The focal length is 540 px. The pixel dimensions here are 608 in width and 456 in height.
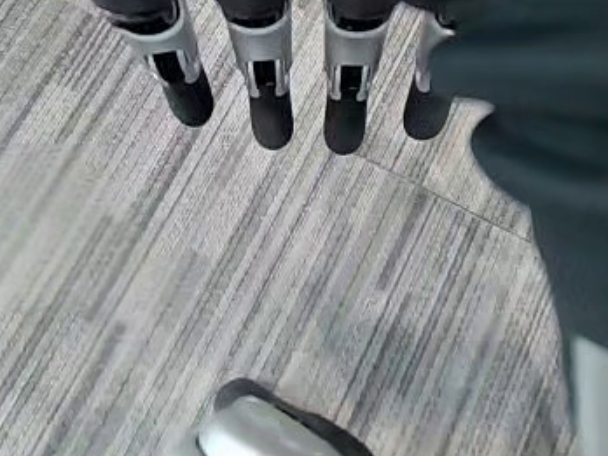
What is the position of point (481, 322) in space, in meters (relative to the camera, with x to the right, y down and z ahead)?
(0.192, 0.102, 0.592)

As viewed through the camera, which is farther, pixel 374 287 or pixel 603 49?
pixel 374 287

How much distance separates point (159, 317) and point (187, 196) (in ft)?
0.436

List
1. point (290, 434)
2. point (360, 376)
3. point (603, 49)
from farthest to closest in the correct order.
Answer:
point (360, 376) → point (290, 434) → point (603, 49)

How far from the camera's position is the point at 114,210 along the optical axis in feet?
1.977

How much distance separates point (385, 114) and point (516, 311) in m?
0.263

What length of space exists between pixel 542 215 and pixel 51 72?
0.660 metres

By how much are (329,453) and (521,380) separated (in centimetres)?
39.2

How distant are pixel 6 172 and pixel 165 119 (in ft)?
0.584

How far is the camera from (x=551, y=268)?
0.229 feet

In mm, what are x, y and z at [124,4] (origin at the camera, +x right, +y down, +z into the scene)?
(-35, -44, 106)

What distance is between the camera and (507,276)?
599 mm

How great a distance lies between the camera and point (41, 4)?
2.060ft

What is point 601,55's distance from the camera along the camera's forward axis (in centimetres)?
4.9

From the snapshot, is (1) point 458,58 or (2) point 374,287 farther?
(2) point 374,287

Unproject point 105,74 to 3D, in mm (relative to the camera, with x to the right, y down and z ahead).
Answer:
(-225, -175, 621)

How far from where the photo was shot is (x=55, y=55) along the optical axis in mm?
621

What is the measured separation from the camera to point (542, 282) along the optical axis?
59.7 centimetres

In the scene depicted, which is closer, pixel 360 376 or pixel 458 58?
pixel 458 58

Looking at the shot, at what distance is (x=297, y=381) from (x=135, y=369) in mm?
170

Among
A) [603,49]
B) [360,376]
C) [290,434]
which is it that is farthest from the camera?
[360,376]

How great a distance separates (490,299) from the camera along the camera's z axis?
59.6 cm

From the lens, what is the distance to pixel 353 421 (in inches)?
22.66
